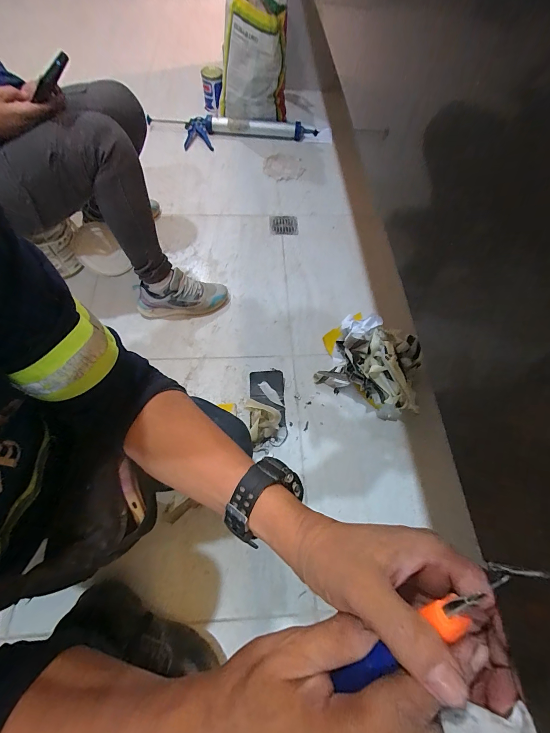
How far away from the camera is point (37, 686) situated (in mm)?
238

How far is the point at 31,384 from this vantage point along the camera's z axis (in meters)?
0.253

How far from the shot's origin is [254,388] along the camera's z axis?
871mm

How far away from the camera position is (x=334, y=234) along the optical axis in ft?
4.025

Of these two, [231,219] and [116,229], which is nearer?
[116,229]

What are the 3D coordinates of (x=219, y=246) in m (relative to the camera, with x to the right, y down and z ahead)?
(-0.197, -0.426, 1.138)

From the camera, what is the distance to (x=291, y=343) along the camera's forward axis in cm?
95.6

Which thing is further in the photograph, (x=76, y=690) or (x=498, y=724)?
(x=76, y=690)

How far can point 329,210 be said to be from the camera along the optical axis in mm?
1238

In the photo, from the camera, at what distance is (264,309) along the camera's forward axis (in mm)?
1020

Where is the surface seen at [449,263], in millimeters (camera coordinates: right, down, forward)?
(609, -359, 1119)

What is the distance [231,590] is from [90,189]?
36.26 inches

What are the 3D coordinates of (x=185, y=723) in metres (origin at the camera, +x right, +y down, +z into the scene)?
(-0.054, 0.216, 0.193)

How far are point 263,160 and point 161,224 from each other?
0.586m

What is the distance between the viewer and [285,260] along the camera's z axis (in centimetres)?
110.8

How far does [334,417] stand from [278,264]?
56.5cm

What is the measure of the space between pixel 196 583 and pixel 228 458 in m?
0.537

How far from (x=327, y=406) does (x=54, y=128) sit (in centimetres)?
84.4

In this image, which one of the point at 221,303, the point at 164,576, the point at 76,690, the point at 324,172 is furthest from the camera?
the point at 324,172

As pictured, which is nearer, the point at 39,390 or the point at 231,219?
the point at 39,390

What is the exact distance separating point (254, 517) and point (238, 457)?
55mm

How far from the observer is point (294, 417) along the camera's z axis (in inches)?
33.49

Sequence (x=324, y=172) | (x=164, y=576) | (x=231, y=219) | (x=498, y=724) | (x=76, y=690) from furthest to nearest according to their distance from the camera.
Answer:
(x=324, y=172) > (x=231, y=219) > (x=164, y=576) > (x=76, y=690) > (x=498, y=724)
